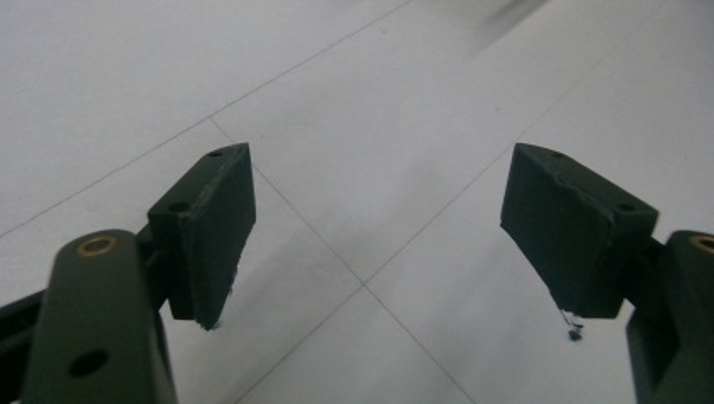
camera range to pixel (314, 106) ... 15.9 cm
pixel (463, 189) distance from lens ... 14.7 cm
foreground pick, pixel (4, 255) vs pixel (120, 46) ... pixel (4, 255)
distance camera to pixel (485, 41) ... 18.6 cm
